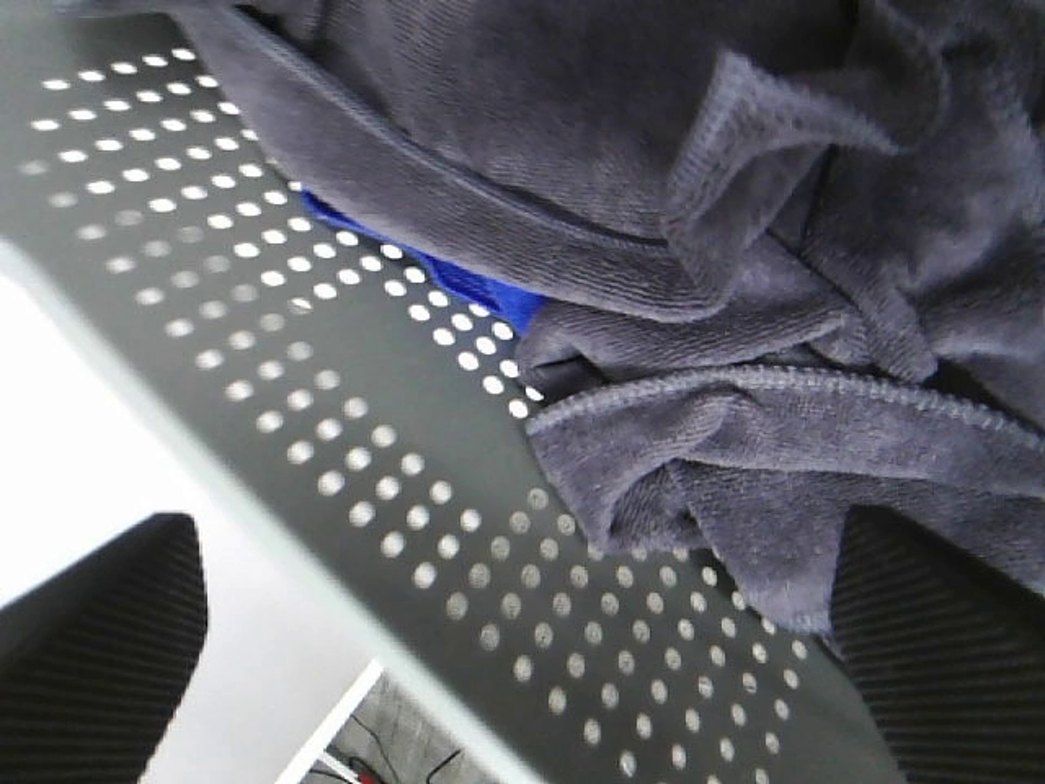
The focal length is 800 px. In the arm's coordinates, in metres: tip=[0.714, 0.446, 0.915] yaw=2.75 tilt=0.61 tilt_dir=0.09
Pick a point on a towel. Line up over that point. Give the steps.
Towel: pixel (769, 247)
Spot straight below the gripper: (727, 299)
Gap right in the image ≈ 0.001 m
Gap up in the image ≈ 0.001 m
Image right, in the arm's axes = (cos(yaw), sin(yaw)) = (cos(2.75), sin(2.75)) = (-0.924, 0.382)
Image up, in the arm's axes = (-sin(yaw), cos(yaw)) = (-0.382, -0.924)
Move = gap right × image right + gap up × image up = 0.001 × (-0.924, 0.382) + 0.001 × (-0.382, -0.924) = (-0.001, -0.001) m
New position = tip + move = (0.714, 0.446) + (-0.001, -0.001) = (0.713, 0.445) m
Distance to move = √((-0.001)² + (-0.001)²) = 0.001 m
Lined up before moving (within 0.02 m)? 0.001 < 0.02, so yes
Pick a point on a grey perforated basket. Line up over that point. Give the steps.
Grey perforated basket: pixel (329, 425)
Spot straight below the gripper: (727, 299)
Gap right in the image ≈ -0.076 m
Gap up in the image ≈ -0.036 m
Image right, in the arm's axes = (cos(yaw), sin(yaw)) = (cos(2.75), sin(2.75)) = (-0.924, 0.382)
Image up, in the arm's axes = (-sin(yaw), cos(yaw)) = (-0.382, -0.924)
Move = gap right × image right + gap up × image up = -0.076 × (-0.924, 0.382) + (-0.036) × (-0.382, -0.924) = (0.084, 0.004) m
New position = tip + move = (0.714, 0.446) + (0.084, 0.004) = (0.798, 0.450) m
Distance to move = √(0.084² + 0.004²) = 0.084 m
Lined up before moving (within 0.02 m)? 0.084 ≥ 0.02, so no
